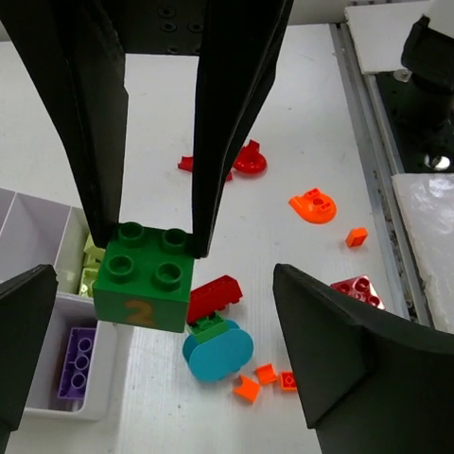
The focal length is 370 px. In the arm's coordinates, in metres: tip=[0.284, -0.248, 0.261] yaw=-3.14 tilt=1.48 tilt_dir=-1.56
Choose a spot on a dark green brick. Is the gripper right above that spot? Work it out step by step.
Dark green brick: pixel (142, 286)
Where the gripper would land: (161, 272)
Offset right in the image ≈ -0.002 m
Offset up in the image ≈ -0.017 m
Image right, in the arm's axes = (cos(yaw), sin(yaw)) = (cos(-3.14), sin(-3.14)) = (-1.000, -0.002)
Image up, in the arm's axes = (-sin(yaw), cos(yaw)) = (0.002, -1.000)
Move = offset right * image right + offset up * image up = -0.002 * (-1.000, -0.002) + (-0.017) * (0.002, -1.000) = (0.002, 0.017) m
Target = tip + move = (0.284, -0.248) + (0.002, 0.017) = (0.286, -0.231) m
Distance to move = sqrt(0.002^2 + 0.017^2) = 0.017 m
Lined up (within 0.02 m)? 0.017 < 0.02, so yes
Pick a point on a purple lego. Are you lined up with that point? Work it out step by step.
Purple lego: pixel (73, 382)
Where the gripper would land: (161, 272)
Offset right in the image ≈ -0.113 m
Offset up in the image ≈ 0.003 m
Image right, in the arm's axes = (cos(yaw), sin(yaw)) = (cos(-3.14), sin(-3.14)) = (-1.000, -0.002)
Image up, in the arm's axes = (-sin(yaw), cos(yaw)) = (0.002, -1.000)
Move = offset right * image right + offset up * image up = -0.113 * (-1.000, -0.002) + 0.003 * (0.002, -1.000) = (0.113, -0.003) m
Target = tip + move = (0.284, -0.248) + (0.113, -0.003) = (0.397, -0.251) m
Distance to move = sqrt(0.113^2 + (-0.003)^2) = 0.113 m
Lined up (within 0.02 m)? 0.113 >= 0.02, so no
